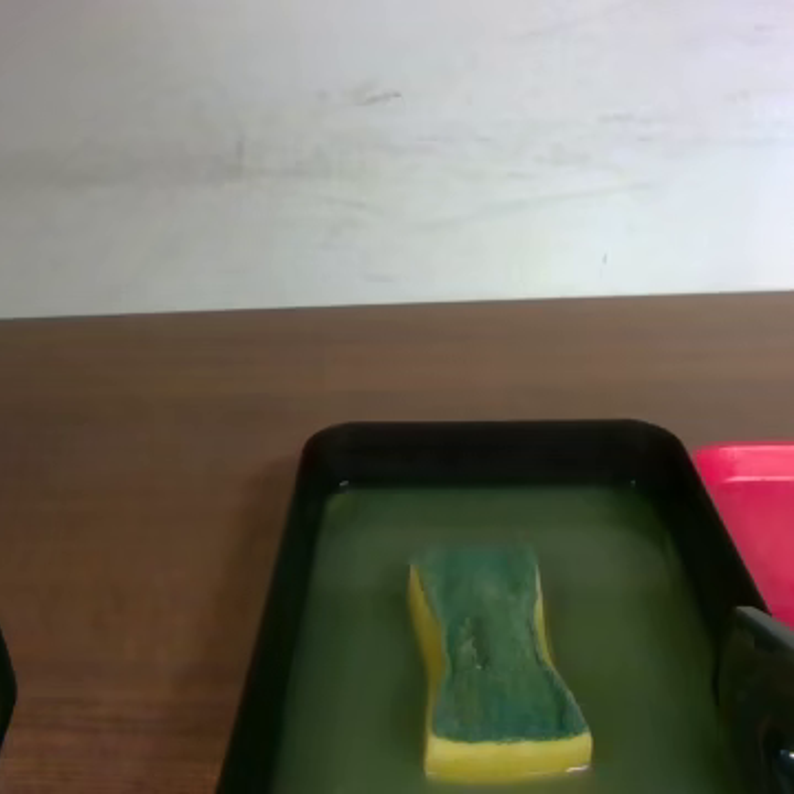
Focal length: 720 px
### You're trying to reach the sponge at column 497, row 662. Move left or right?
right

### Teleop question: on the wrist feed, do I drive up or down to aim at the sponge at column 497, row 662?
down

### What's the remaining forward stroke to the sponge at column 497, row 662?
approximately 12.3 cm

